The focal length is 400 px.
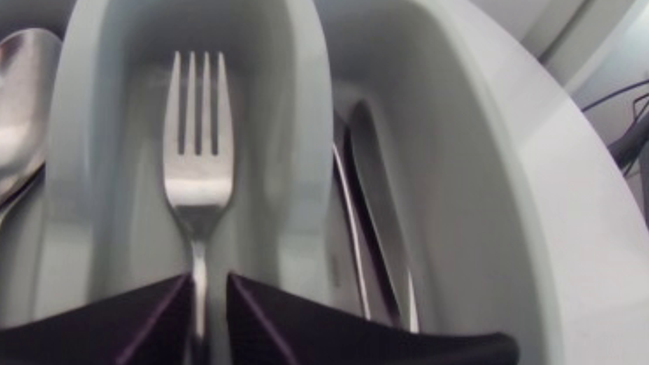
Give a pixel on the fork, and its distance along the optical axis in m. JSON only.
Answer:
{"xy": [193, 171], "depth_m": 0.126}

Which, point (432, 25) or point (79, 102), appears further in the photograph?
point (432, 25)

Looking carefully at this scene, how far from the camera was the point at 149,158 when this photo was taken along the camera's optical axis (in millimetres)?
129

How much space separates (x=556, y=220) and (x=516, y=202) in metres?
0.125

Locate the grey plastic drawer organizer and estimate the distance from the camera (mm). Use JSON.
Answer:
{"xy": [90, 13], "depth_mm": 90}

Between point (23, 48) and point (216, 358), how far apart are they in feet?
0.400

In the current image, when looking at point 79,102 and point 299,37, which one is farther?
point 299,37

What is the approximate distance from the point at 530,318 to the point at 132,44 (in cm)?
16.0

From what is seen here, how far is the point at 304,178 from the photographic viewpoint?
0.360ft

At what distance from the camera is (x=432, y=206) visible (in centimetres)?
14.6

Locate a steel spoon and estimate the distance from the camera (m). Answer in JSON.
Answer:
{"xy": [11, 92], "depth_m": 0.097}

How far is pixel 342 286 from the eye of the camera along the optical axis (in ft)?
0.438

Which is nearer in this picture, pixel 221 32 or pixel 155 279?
pixel 155 279

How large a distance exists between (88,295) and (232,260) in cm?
4.5

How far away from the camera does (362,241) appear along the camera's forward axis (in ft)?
0.472

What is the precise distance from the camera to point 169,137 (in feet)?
0.415

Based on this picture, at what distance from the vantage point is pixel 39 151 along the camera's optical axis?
0.335 feet

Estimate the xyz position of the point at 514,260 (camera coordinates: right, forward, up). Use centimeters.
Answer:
(6.0, 11.2, -2.3)

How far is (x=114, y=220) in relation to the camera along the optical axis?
0.365 ft

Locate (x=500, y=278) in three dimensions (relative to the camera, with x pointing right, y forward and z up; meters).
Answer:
(0.057, 0.115, -0.029)
